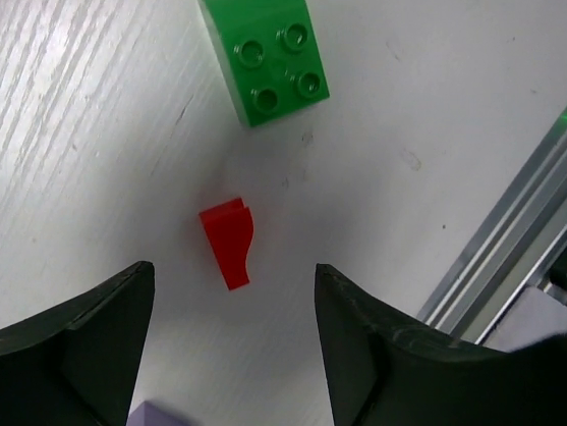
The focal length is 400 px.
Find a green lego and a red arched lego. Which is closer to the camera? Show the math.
Green lego: at (258, 19), depth: about 13.1 cm
Red arched lego: at (228, 225), depth: about 15.6 cm
Comparison: 13.1 < 15.6
Closer to the camera: green lego
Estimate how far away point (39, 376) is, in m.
0.069
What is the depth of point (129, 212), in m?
0.161
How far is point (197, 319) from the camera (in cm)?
18.5
